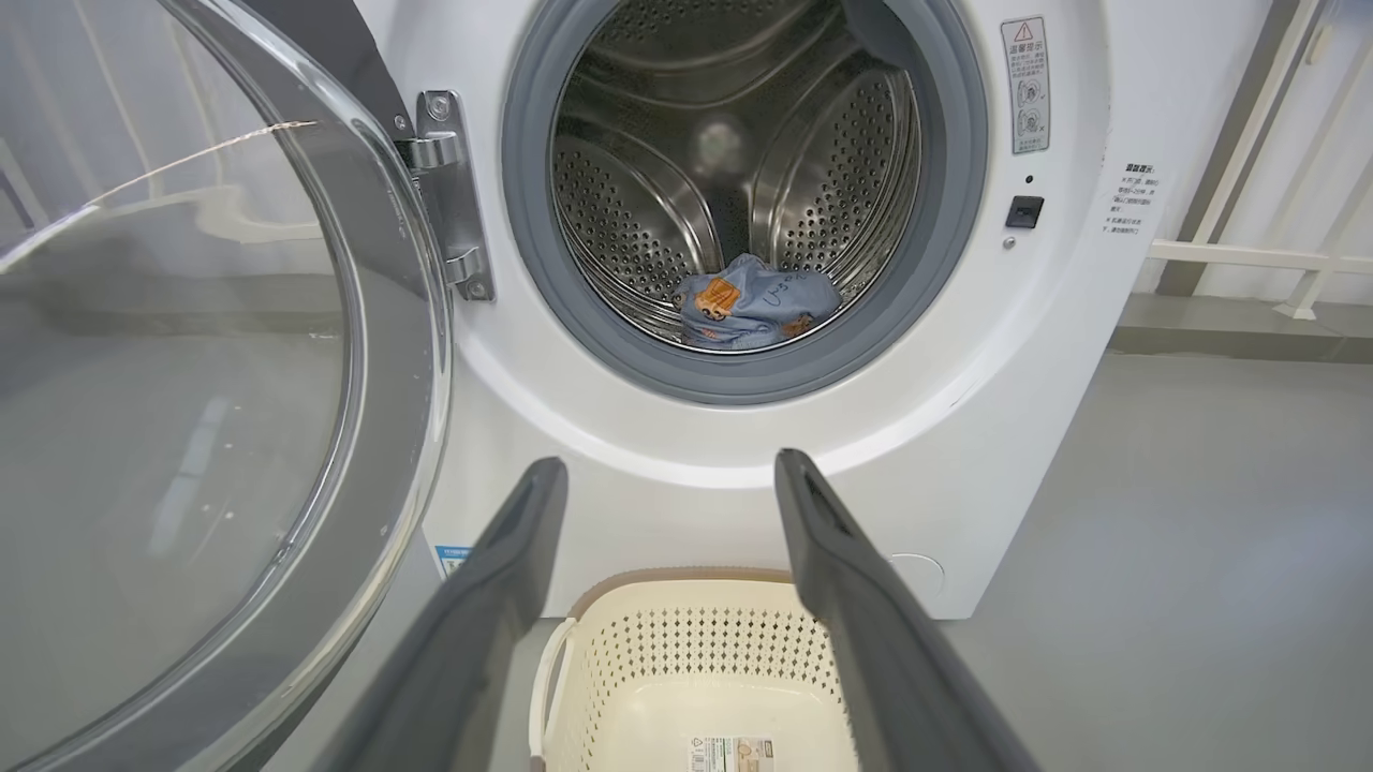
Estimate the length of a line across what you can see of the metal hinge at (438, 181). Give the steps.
True span ≈ 13.7 cm
Edges: (421, 92), (462, 297)
Span in the image = √((462 − 421)² + (297 − 92)²) = 209 px
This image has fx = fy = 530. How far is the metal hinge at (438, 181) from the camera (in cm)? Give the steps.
Distance = focal length × true span / span in the image = 530 × 13.7 / 209 = 34.7 cm
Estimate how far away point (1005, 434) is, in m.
0.442
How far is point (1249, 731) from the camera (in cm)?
48.1
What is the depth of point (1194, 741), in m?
0.477
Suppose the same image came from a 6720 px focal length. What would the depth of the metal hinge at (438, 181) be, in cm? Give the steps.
Distance = focal length × true span / span in the image = 6720 × 13.7 / 209 = 440.5 cm
